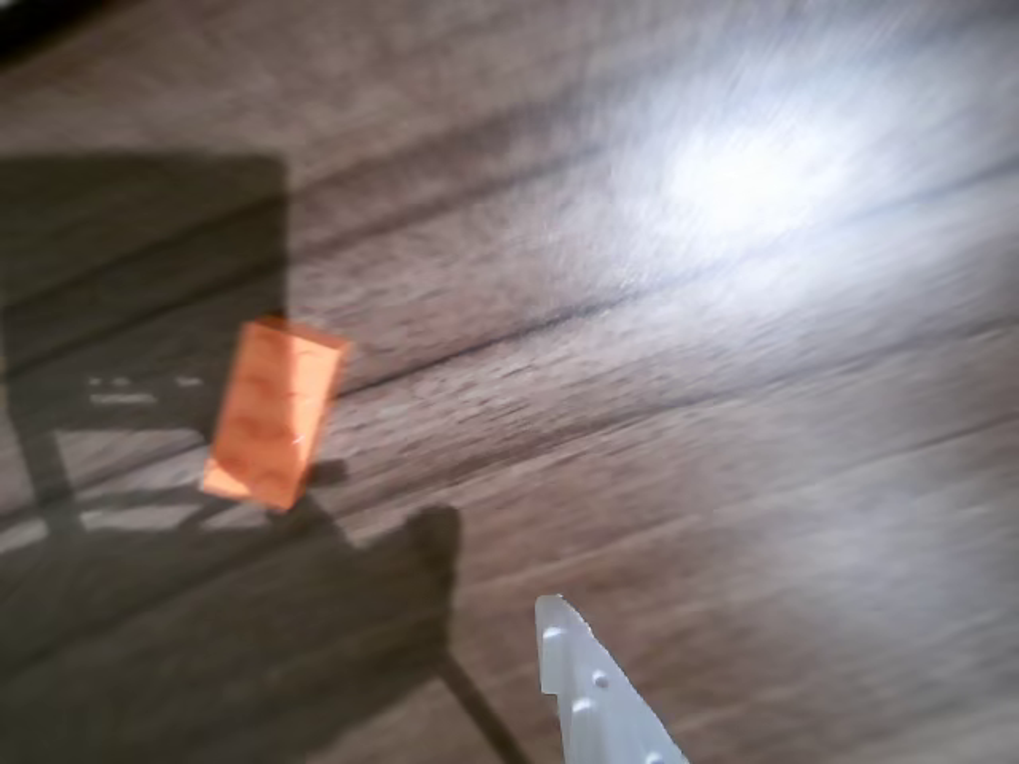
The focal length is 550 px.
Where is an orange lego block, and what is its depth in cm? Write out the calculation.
Location: (284, 378)
Edge pixels: (247, 499), (299, 326)
Apparent size = √((299 - 247)² + (499 - 326)²) = 181 px
Physical size ≈ 3.4 cm
Distance from the camera = focal length × physical size / apparent size = 550 × 3.4 / 181 = 10.3 cm
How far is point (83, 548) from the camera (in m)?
0.124
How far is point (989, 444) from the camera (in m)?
0.115
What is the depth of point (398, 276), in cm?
10.6
